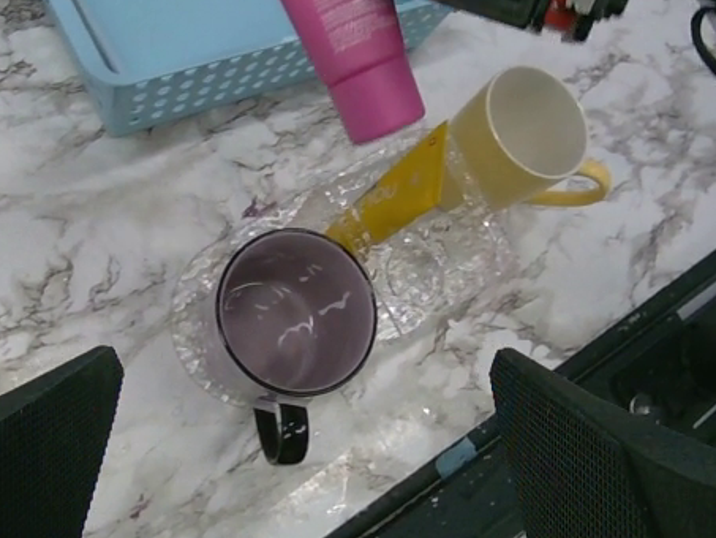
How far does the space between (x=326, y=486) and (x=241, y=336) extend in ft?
0.365

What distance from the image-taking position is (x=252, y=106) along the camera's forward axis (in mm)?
446

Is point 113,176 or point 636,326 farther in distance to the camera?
point 636,326

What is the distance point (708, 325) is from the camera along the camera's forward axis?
0.531 meters

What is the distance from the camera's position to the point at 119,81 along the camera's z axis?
1.064 feet

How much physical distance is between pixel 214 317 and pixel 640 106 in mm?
501

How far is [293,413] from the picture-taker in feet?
1.032

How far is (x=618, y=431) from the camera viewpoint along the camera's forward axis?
0.307ft

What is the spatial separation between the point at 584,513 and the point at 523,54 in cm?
54.0

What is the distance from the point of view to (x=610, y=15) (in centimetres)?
16.6

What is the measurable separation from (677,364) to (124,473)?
44.8 centimetres

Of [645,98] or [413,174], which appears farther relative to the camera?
[645,98]

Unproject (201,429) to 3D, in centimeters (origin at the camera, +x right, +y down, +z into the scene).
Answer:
(-9.6, 9.8, 37.2)

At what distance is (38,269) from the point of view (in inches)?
14.16

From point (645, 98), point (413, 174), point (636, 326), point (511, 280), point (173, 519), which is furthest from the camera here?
point (645, 98)

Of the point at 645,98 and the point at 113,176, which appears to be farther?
the point at 645,98

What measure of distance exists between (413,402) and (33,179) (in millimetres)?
287

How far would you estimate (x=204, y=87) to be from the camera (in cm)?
38.7

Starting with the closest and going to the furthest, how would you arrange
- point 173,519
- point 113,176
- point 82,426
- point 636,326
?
point 82,426 → point 173,519 → point 113,176 → point 636,326

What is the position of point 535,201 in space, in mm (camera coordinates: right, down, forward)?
(132, -50, 472)

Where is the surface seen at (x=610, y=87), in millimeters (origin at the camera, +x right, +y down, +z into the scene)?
(242, -173, 606)

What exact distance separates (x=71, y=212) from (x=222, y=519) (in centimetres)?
20.8

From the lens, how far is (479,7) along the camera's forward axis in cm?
18.1
